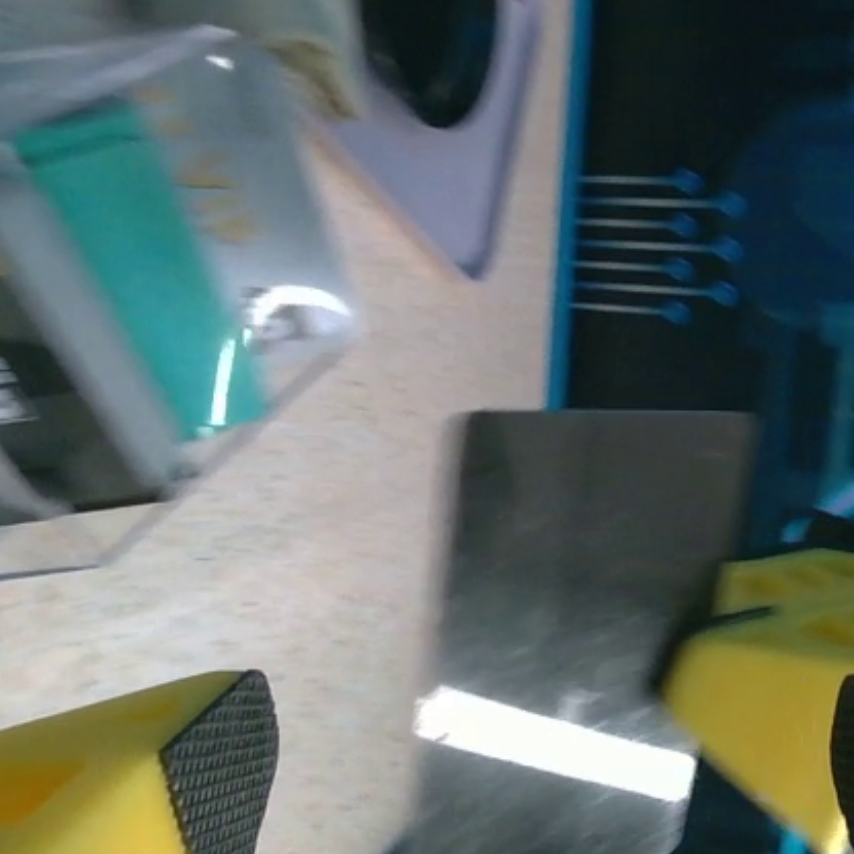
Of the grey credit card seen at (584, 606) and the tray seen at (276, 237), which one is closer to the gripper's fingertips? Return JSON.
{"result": "grey credit card"}
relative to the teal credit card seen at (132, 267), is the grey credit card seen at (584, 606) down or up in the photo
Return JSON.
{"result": "down"}
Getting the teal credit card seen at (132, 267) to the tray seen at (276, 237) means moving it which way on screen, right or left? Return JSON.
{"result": "right"}
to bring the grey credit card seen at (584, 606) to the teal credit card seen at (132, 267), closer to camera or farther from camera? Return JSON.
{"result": "farther"}
